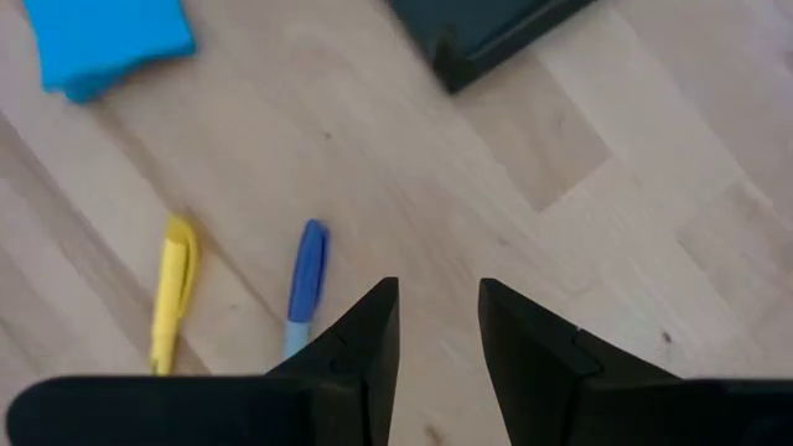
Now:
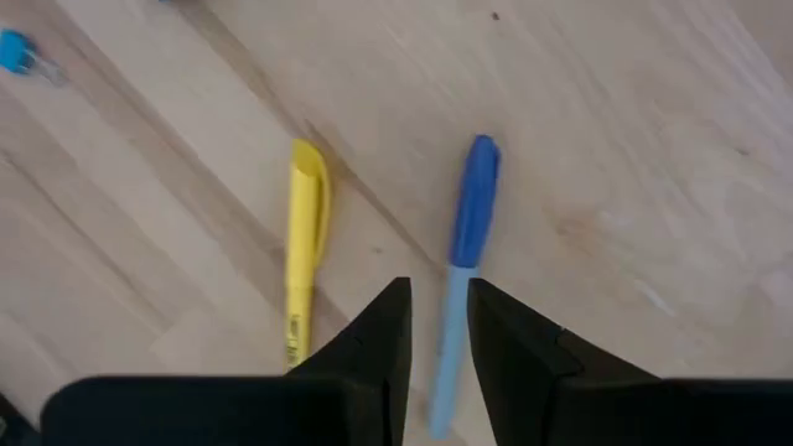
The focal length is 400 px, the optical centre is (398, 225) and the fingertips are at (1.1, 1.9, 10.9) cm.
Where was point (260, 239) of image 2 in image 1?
[136, 294]
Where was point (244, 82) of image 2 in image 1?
[137, 168]
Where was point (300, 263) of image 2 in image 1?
[166, 315]
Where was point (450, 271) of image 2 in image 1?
[286, 325]
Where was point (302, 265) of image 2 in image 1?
[168, 317]
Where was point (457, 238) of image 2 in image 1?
[292, 299]
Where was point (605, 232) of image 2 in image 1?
[411, 297]
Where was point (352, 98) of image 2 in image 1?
[220, 186]
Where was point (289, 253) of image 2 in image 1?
[157, 306]
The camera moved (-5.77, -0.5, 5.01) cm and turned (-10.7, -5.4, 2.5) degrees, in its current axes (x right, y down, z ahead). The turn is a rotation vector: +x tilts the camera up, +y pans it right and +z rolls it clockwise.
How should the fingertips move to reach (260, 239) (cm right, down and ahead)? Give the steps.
Match in image 1: (136, 294)
Lens distortion: small
With the camera's turn undone = (136, 294) rotated by (10.7, 5.4, -2.5) degrees = (192, 227)
Shift in x = 192 - 260 = -68 px
Pixels from centre = 192 - 398 = -206 px
Depth = (focal length * move right - pixels from centre * move ahead) / shift = (400 * (-5.77) - (-206) * 5.01) / (-68) = (-2308 - (-1032.06)) / (-68) = -1275.94 / (-68) = 18.8 cm
Right of the camera = (x - centre x) * depth / focal length = (260 - 398) * 18.8 / 400 = -6.5 cm
Down from the camera = (y - centre y) * depth / focal length = (239 - 225) * 18.8 / 400 = 0.7 cm
From the fingertips = (right, down, depth) - fingertips = (-6.5, 0.7, 18.8) - (1.1, 1.9, 10.9) = (-7.6, -1.2, 7.9) cm
Between the fingers? no
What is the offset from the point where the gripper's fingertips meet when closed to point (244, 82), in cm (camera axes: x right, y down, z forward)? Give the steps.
Match in image 1: (137, 168)
Lens distortion: small
With the camera's turn undone = (137, 168) rotated by (10.7, 5.4, -2.5) degrees = (175, 105)
Shift in x = 175 - 244 = -69 px
Pixels from centre = 175 - 398 = -223 px
Depth = (focal length * move right - pixels from centre * move ahead) / shift = (400 * (-5.77) - (-223) * 5.01) / (-69) = (-2308 - (-1117.23)) / (-69) = -1190.77 / (-69) = 17.3 cm
Right of the camera = (x - centre x) * depth / focal length = (244 - 398) * 17.3 / 400 = -6.7 cm
Down from the camera = (y - centre y) * depth / focal length = (82 - 225) * 17.3 / 400 = -6.2 cm
From the fingertips = (right, down, depth) - fingertips = (-6.7, -6.2, 17.3) - (1.1, 1.9, 10.9) = (-7.8, -8.1, 6.4) cm
Between the fingers? no
